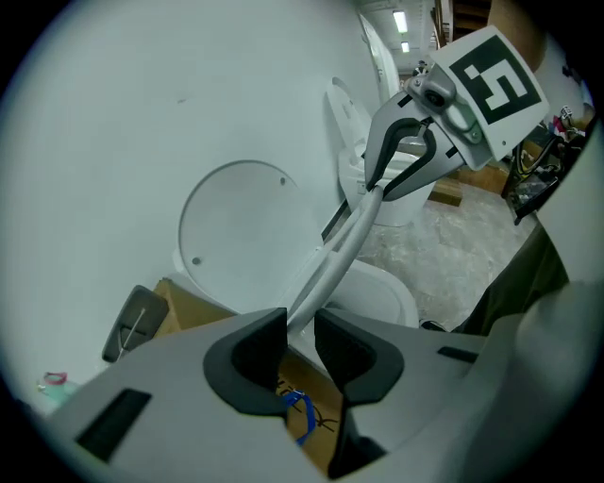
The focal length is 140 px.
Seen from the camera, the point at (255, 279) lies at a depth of 362 mm.
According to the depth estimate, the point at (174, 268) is 386 mm from the camera.
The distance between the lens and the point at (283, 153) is 602 mm.
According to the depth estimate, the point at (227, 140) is 406 mm from the camera.
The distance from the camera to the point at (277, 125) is 532 mm.
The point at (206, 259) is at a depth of 262 mm.
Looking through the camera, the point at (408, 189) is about 131 mm away.
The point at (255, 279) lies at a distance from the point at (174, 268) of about 311 mm.
